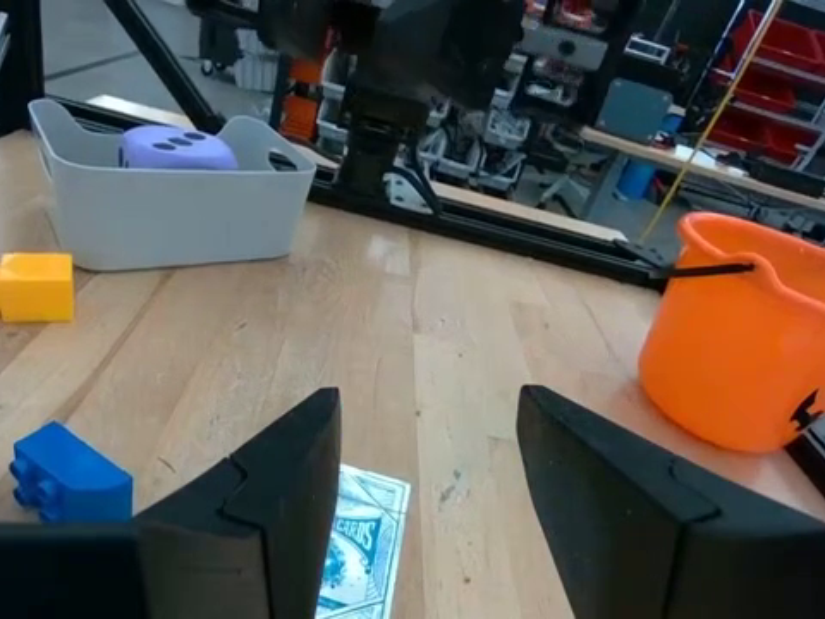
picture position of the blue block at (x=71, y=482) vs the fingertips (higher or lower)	lower
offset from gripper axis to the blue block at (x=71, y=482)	left: 13.1 cm, then down: 8.4 cm
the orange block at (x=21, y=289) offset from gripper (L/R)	left: 21.7 cm
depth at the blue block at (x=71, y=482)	21.9 cm
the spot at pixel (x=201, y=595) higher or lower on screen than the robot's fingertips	lower
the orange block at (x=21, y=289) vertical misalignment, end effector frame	down: 4.5 cm
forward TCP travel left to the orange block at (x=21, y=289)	21.0 cm
